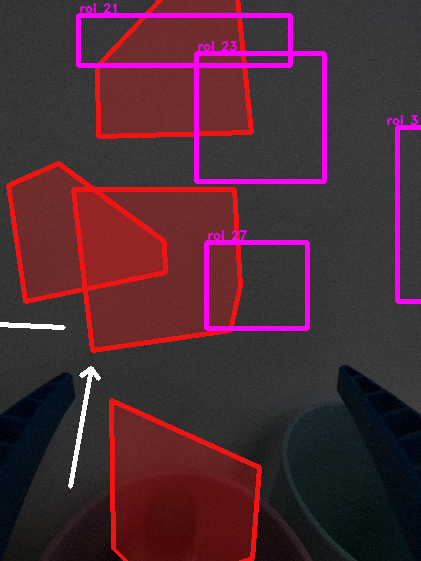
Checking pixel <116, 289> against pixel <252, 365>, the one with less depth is pixel <116, 289>.
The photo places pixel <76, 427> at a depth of 23.1 cm.
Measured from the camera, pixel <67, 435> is 22.9 cm away.
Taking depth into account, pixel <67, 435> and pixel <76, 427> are 0.8 cm apart.
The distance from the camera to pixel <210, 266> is 24.8 cm.
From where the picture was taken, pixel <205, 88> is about 21.4 cm away.
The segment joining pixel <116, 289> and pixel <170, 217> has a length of 5.8 cm.
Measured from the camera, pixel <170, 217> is 22.5 cm away.
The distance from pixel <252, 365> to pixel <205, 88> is 21.1 cm.
